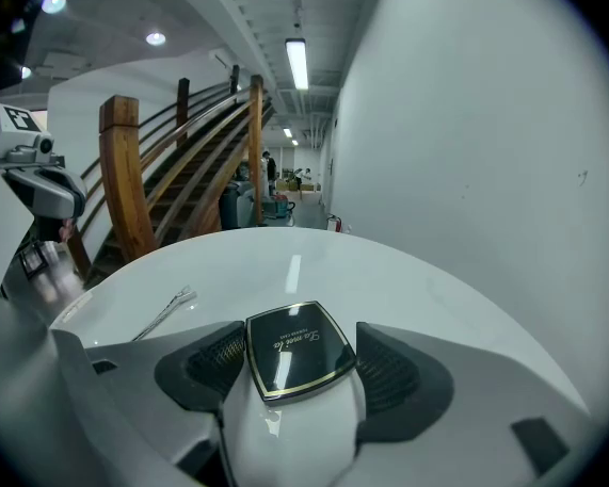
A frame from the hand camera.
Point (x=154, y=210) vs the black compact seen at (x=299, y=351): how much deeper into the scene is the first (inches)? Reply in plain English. That's about 46.5 inches.
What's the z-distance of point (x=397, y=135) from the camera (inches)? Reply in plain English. Close to 22.9 inches.
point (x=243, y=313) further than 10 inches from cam Nope.
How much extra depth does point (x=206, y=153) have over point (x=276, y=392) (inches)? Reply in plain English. I'd say 60.4 inches.
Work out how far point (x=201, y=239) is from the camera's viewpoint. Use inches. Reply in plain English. I'd estimate 11.2 inches.
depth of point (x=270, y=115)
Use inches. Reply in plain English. 115.7 inches, roughly.
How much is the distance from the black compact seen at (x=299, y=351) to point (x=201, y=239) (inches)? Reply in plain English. About 11.5 inches apart.
